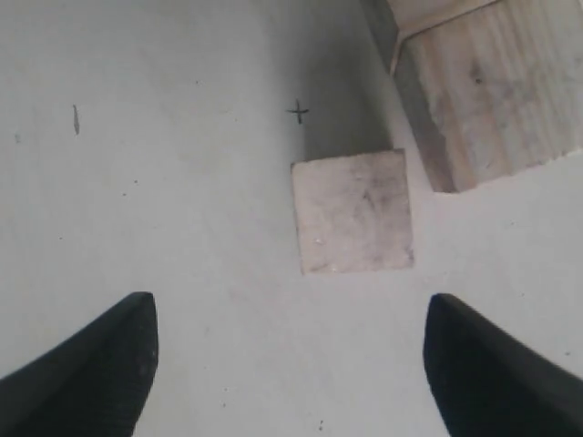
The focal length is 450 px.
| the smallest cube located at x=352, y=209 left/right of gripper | right |
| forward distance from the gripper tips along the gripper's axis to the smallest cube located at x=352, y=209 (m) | 0.04 |
